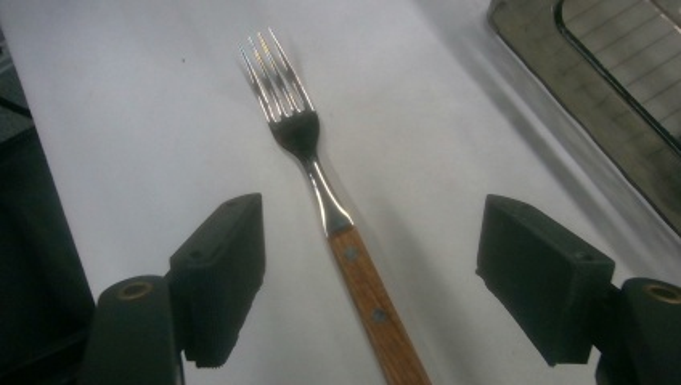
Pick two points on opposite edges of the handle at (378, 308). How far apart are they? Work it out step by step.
True size ~ 1.4 cm
Opposite edges: (362, 317), (391, 303)
Size in the image = sqrt((391 - 362)**2 + (317 - 303)**2) = 32 px
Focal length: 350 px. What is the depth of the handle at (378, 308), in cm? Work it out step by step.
Distance from the camera = focal length * true size / size in the image = 350 * 1.4 / 32 = 15.3 cm
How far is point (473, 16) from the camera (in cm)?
17.6
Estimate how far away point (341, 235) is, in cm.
15.7
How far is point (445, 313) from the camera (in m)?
0.147
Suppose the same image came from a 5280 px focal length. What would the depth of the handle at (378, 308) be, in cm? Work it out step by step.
Distance from the camera = focal length * true size / size in the image = 5280 * 1.4 / 32 = 231.0 cm
